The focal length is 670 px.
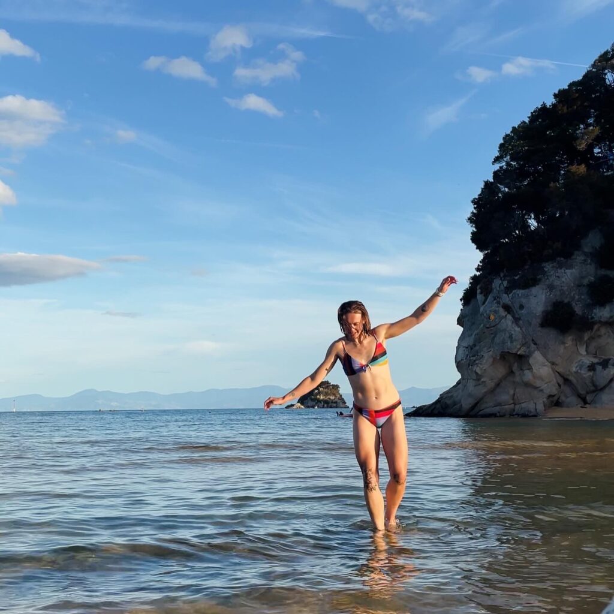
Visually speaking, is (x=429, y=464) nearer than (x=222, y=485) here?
No

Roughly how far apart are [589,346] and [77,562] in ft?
134

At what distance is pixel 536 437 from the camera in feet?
70.3

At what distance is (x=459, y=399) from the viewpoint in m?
48.2

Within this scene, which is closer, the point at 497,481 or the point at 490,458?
the point at 497,481

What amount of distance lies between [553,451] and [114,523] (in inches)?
450

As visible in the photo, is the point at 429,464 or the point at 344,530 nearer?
the point at 344,530

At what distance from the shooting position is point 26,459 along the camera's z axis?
49.5 feet

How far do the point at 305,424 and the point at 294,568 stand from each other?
35513mm

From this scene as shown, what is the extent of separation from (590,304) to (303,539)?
38.6 meters

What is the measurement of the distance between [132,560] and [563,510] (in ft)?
15.5

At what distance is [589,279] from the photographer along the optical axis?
139 feet

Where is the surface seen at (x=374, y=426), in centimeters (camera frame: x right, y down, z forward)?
(66, 118, 658)

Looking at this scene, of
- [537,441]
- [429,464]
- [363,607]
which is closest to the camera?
[363,607]

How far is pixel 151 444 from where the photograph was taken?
21312 mm

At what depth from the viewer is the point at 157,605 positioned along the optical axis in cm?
435

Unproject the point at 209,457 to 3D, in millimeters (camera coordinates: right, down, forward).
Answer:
(-2334, 3599, 16016)

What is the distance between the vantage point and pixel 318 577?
5000mm

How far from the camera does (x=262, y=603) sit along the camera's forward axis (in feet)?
14.5

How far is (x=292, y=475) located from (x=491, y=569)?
23.0ft

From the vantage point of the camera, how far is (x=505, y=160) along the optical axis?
54.0 meters

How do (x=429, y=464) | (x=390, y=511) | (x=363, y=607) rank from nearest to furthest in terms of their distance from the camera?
(x=363, y=607), (x=390, y=511), (x=429, y=464)

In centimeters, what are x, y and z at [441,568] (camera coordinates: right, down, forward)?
(105, 203, 520)
